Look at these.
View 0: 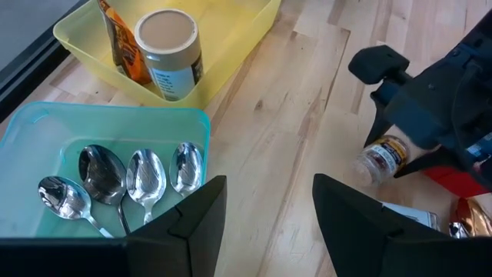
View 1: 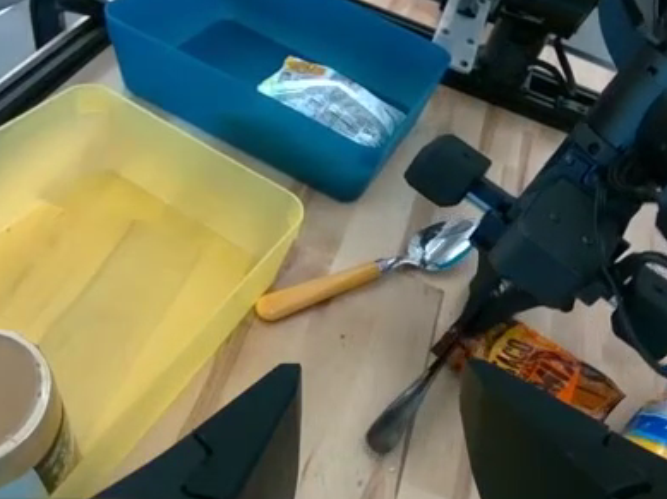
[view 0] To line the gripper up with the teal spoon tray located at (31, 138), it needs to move 9.2 inches to the left.
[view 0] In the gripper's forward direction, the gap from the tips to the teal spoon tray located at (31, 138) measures 5.5 inches.
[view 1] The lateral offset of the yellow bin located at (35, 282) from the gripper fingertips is 8.0 inches to the left.
